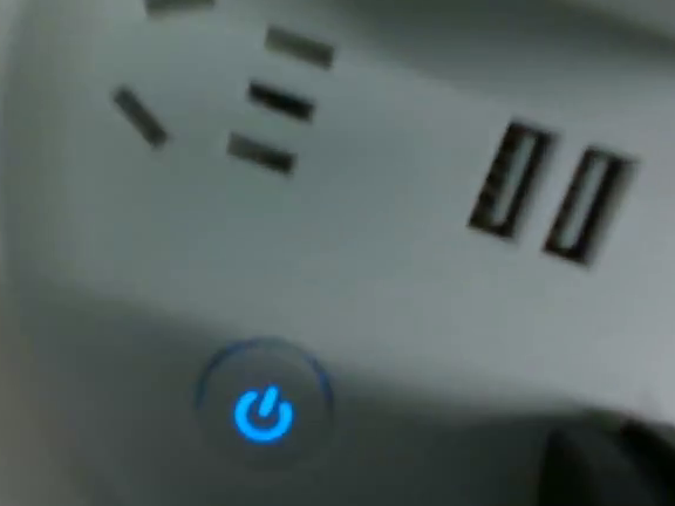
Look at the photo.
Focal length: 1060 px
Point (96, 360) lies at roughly 5 in from the camera.
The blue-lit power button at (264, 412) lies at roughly 5 in from the camera.
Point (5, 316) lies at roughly 5 in from the camera.
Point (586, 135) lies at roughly 5 in from the camera.
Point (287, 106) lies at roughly 5 in from the camera.
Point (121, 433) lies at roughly 5 in from the camera.
